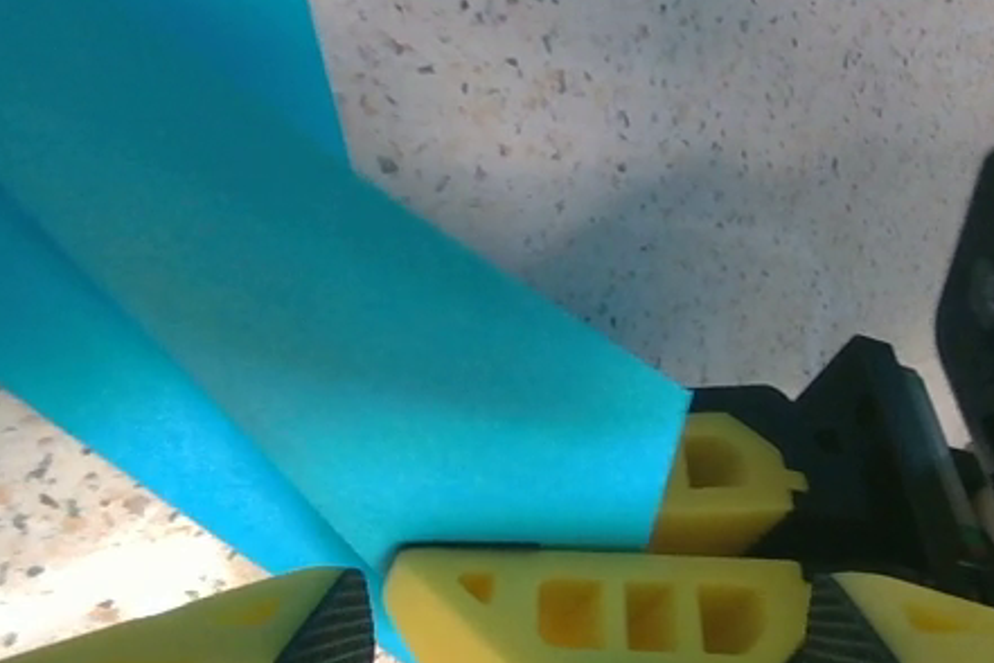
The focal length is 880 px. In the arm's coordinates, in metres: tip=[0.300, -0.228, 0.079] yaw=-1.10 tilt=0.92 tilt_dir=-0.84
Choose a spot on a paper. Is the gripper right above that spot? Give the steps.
Paper: at (217, 337)
Going straight down, the gripper lands at: (318, 476)
Gap right in the picture ≈ -0.009 m
Gap up in the picture ≈ 0.022 m
Picture right, in the arm's axes = (cos(yaw), sin(yaw)) = (cos(-1.10), sin(-1.10)) = (0.454, -0.891)
Picture up, in the arm's axes = (-sin(yaw), cos(yaw)) = (0.891, 0.454)
Move = gap right × picture right + gap up × picture up = -0.009 × (0.454, -0.891) + 0.022 × (0.891, 0.454) = (0.016, 0.018) m
Goal = tip + move = (0.300, -0.228) + (0.016, 0.018) = (0.316, -0.210) m
Distance to move = √(0.016² + 0.018²) = 0.024 m
Lined up (within 0.02 m)? 0.024 ≥ 0.02, so no
